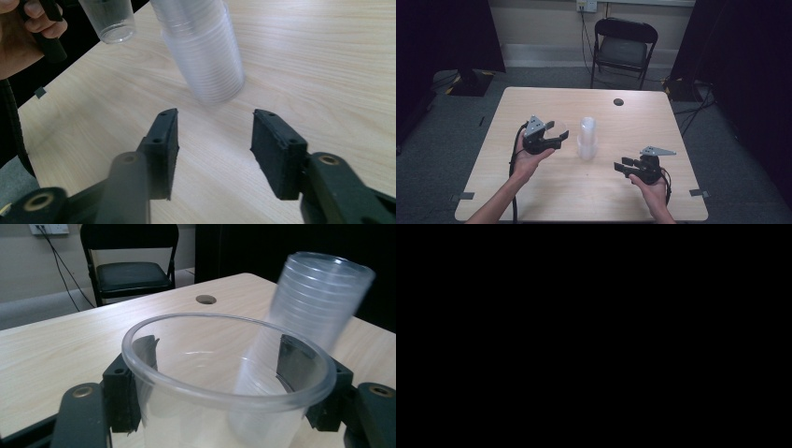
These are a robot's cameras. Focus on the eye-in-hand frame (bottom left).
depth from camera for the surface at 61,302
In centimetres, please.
122.2 centimetres

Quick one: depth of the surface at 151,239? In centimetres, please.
96.9 centimetres

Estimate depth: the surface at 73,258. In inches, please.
46.8 inches

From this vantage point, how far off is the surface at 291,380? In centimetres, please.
10.2 centimetres

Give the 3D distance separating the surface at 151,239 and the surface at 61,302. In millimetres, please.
708 millimetres

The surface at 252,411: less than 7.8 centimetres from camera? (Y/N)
Y

